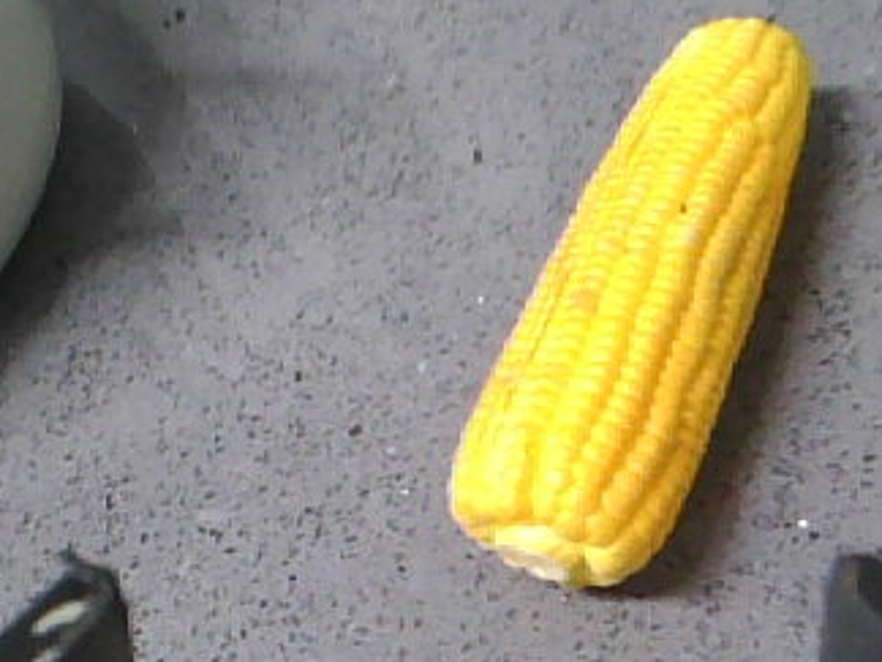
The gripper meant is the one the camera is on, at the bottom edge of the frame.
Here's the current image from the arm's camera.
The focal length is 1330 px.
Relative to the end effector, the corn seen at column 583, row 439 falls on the right.
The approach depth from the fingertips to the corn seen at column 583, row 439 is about 15 cm.
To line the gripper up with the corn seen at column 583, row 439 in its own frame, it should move 3 cm right and 6 cm down.
